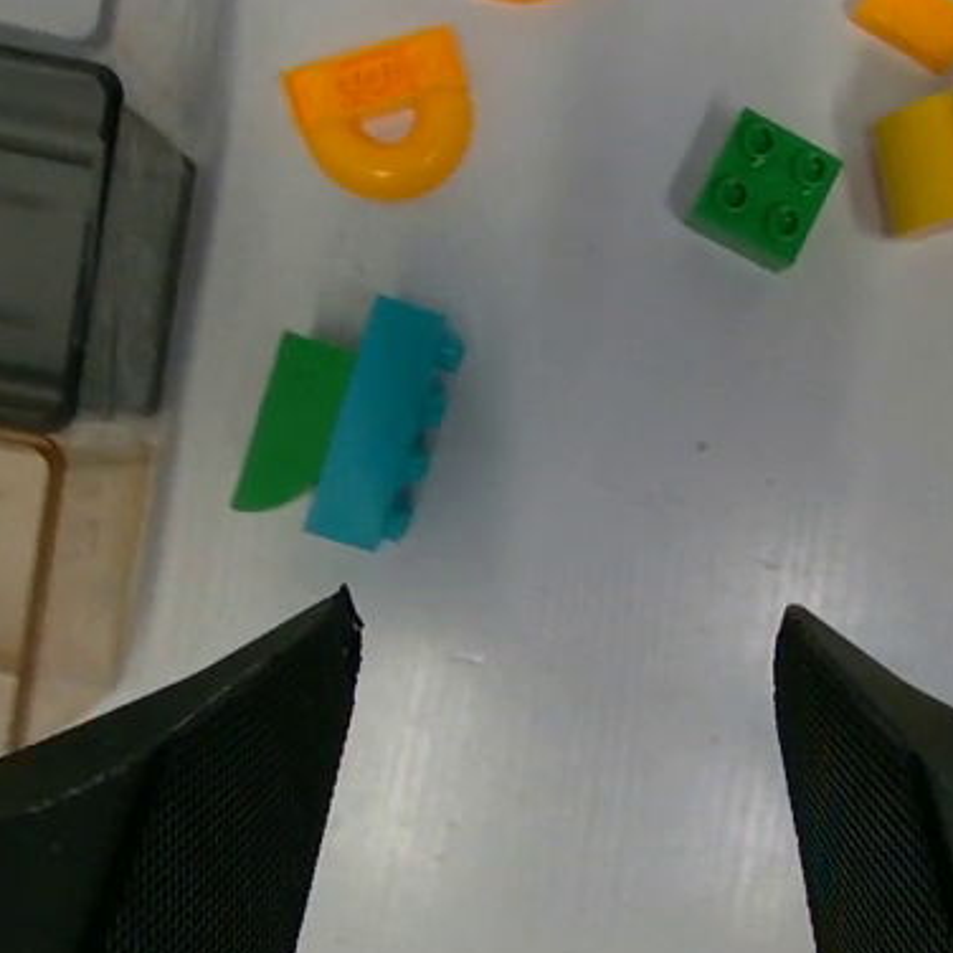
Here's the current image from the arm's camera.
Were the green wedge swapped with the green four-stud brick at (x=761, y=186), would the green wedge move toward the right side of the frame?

Yes

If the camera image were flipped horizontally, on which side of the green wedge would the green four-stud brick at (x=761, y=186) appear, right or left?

Left

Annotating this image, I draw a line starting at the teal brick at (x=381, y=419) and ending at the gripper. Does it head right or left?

Right

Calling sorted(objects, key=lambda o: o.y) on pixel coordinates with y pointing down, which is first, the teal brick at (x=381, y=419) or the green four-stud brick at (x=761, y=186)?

The green four-stud brick

